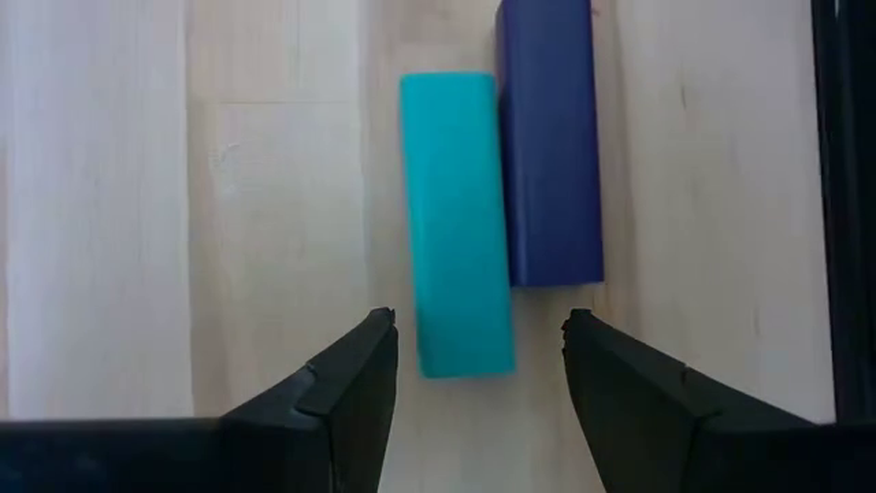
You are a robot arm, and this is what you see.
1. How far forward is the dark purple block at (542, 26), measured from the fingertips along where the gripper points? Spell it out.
three centimetres
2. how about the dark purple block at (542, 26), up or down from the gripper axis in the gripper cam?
up
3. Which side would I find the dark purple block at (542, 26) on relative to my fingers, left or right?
right
